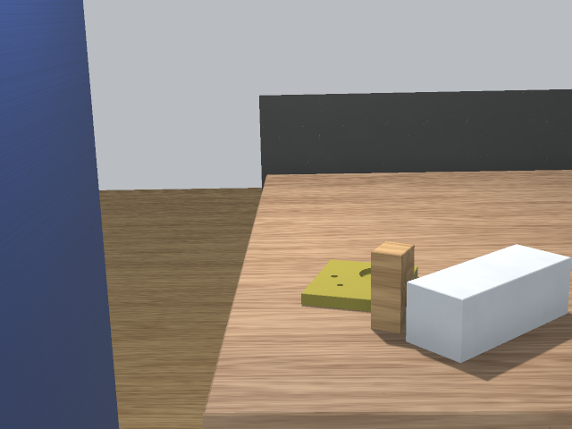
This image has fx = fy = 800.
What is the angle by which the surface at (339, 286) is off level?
0 deg

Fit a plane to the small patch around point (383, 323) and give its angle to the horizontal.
90 deg

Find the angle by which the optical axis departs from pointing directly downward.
75 deg

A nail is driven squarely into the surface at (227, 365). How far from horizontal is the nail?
90 deg

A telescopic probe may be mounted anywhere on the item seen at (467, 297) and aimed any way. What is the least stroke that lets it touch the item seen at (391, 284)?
0.017 metres

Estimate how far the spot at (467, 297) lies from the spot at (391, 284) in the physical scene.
0.098 metres

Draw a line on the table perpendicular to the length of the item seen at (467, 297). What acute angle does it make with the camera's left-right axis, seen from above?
50 deg

